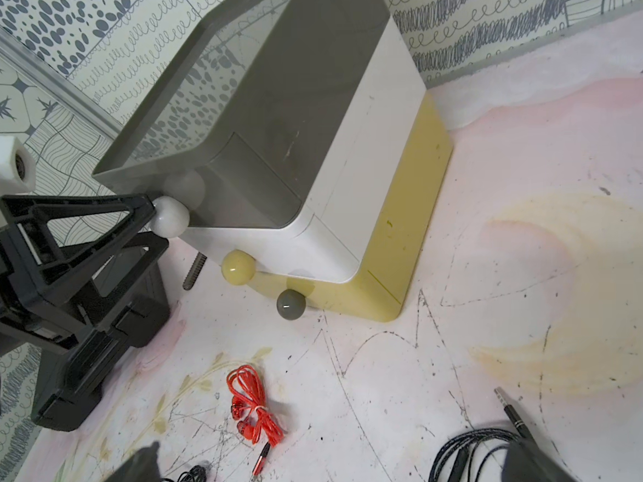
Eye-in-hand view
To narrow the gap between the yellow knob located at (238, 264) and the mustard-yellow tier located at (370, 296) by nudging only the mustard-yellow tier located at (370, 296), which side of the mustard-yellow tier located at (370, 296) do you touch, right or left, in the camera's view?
Right
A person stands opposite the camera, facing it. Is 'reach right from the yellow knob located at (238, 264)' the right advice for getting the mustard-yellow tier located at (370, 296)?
No
